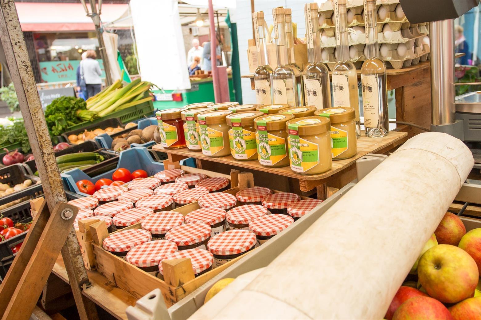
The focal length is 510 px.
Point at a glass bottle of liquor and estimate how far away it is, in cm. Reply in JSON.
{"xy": [284, 69], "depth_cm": 124.1}
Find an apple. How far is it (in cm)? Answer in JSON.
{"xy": [447, 273], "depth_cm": 69.9}
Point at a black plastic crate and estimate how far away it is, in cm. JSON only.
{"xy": [93, 127], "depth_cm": 257.4}
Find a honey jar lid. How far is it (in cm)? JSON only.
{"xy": [308, 126], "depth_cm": 93.2}
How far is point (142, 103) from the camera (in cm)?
279.6
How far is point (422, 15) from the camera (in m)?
1.047
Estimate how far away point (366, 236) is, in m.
0.642
